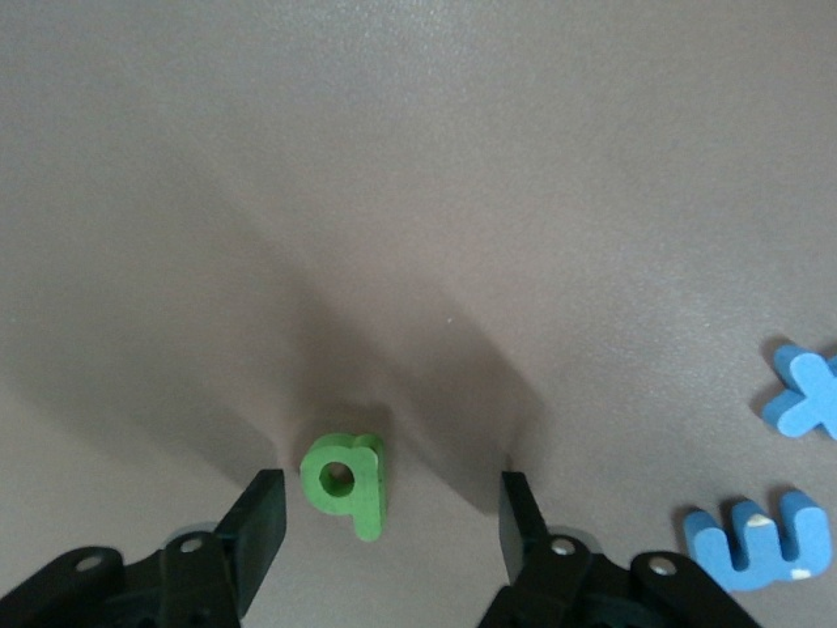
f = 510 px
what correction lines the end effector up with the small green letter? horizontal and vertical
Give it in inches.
0.6 in to the left, 0.7 in up
